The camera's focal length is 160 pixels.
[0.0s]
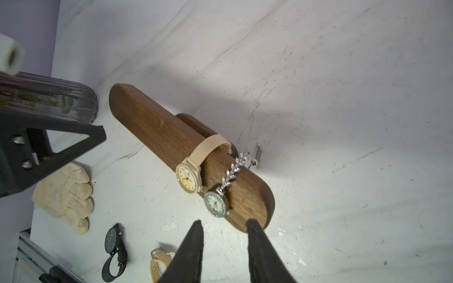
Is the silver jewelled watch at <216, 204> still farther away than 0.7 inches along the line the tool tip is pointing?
Yes

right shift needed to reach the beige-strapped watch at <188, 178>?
No

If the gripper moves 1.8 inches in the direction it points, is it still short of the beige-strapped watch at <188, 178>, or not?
Yes

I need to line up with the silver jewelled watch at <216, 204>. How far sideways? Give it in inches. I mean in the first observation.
0.3 inches left

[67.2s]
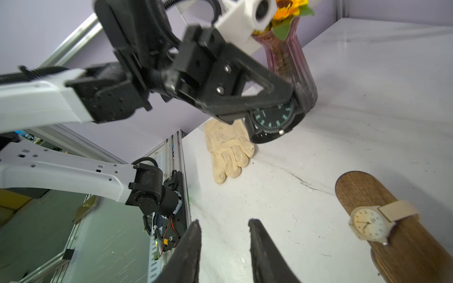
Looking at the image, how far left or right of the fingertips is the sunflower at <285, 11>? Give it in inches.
3.6 inches right

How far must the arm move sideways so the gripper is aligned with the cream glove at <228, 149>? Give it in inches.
0.4 inches right

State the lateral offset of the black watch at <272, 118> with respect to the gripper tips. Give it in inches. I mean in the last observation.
1.8 inches right

